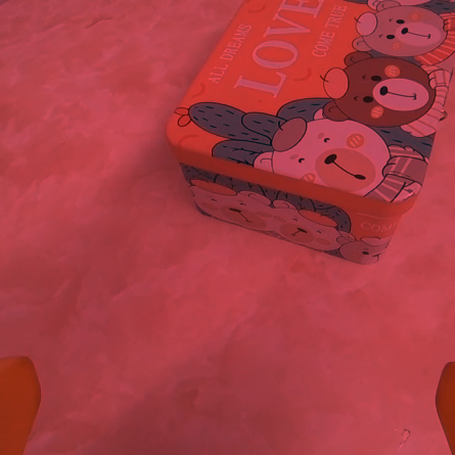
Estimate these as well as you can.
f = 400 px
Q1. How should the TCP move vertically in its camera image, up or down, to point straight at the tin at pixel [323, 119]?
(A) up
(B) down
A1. (A)

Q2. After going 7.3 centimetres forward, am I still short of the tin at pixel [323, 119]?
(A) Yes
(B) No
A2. (A)

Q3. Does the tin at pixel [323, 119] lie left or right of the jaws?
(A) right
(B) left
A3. (A)

